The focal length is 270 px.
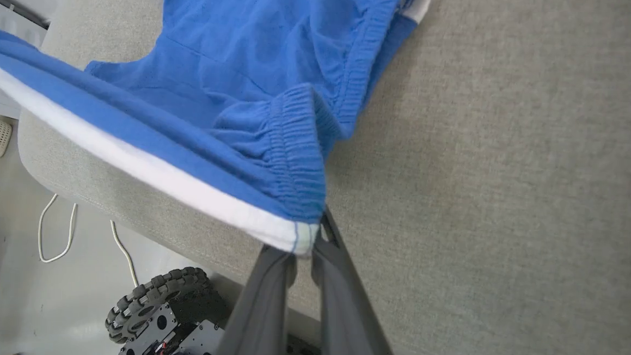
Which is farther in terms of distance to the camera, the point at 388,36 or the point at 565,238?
the point at 388,36

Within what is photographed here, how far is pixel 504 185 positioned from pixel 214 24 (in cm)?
23.7

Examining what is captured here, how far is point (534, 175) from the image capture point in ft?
0.460

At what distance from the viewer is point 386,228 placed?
16.9 cm

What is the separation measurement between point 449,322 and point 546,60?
15.2 centimetres

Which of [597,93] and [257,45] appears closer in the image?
[597,93]

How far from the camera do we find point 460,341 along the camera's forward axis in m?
0.154

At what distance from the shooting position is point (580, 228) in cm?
13.3

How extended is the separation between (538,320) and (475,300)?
3.0cm

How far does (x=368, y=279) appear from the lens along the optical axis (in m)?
0.174

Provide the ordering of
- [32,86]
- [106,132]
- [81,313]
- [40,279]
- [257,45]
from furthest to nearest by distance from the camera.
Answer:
1. [40,279]
2. [81,313]
3. [257,45]
4. [32,86]
5. [106,132]

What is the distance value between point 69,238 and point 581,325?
1.326m

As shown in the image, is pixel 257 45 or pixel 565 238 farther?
pixel 257 45

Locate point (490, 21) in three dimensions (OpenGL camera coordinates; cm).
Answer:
(10.0, 8.9, -15.1)

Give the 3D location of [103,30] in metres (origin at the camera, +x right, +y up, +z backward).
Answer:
(-0.263, 0.183, -0.311)

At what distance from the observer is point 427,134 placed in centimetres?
15.9

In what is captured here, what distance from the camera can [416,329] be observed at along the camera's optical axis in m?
0.163

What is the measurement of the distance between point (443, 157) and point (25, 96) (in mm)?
228

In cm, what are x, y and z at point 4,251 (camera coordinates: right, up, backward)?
(-149.0, -35.9, -116.3)

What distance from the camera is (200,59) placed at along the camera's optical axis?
0.215 m

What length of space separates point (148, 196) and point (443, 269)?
0.263 meters

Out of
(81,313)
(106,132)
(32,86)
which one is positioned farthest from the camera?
(81,313)

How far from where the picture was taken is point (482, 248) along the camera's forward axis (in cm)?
14.9
